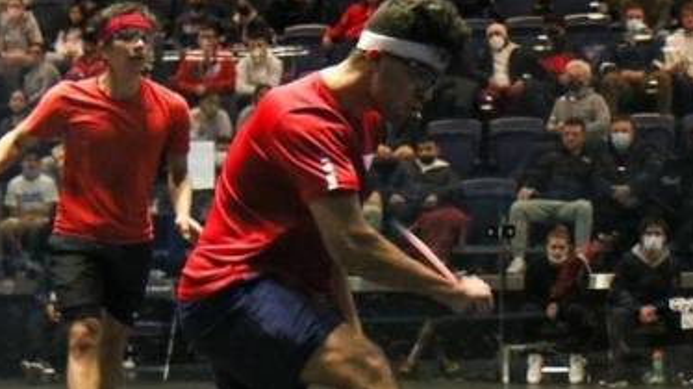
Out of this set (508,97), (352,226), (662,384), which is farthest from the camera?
(508,97)

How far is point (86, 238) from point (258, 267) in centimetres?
124

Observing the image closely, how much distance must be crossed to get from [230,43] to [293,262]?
739cm

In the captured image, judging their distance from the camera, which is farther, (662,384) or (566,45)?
(566,45)

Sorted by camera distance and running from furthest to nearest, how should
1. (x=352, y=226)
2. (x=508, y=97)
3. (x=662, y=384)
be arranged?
1. (x=508, y=97)
2. (x=662, y=384)
3. (x=352, y=226)

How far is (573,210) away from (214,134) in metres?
2.28

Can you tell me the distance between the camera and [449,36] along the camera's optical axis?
7.97ft

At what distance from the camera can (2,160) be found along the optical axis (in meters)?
3.55

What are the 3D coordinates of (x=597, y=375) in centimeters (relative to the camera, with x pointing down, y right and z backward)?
(92, 128, -676)

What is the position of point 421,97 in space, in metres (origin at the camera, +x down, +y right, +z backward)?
(-0.18, 0.14, -2.52)

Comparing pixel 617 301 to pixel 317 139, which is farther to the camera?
pixel 617 301

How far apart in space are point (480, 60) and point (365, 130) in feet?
18.9

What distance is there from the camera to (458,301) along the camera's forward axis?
237cm

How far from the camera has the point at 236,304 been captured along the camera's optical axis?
2515 millimetres

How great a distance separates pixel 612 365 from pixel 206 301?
455cm

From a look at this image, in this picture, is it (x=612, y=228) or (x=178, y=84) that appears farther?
(x=178, y=84)

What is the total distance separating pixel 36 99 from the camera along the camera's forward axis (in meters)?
8.91

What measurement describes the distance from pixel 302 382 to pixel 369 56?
613mm

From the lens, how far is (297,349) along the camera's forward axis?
2443mm

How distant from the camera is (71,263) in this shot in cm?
363

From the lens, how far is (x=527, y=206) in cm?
690

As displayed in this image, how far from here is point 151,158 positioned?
3772 mm

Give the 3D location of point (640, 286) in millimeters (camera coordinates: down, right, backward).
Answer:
(462, 1482, -6717)
